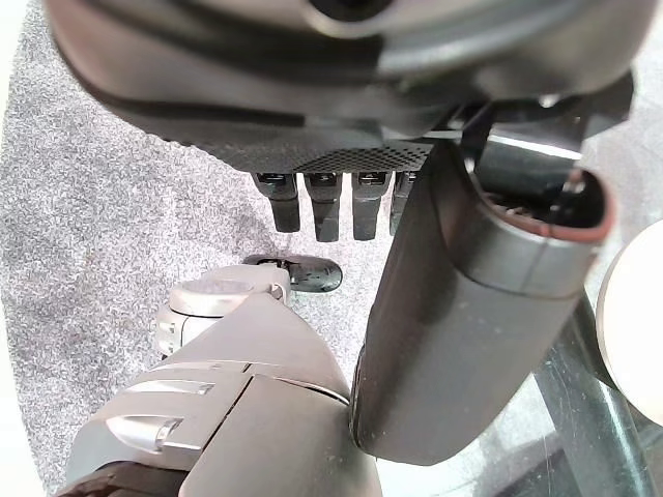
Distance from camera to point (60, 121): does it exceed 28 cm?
Yep

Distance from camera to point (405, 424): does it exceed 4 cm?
Yep

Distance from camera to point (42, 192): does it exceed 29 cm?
Yep

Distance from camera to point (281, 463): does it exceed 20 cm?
Nope

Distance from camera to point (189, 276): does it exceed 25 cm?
Yep

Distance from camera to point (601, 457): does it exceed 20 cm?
Yep

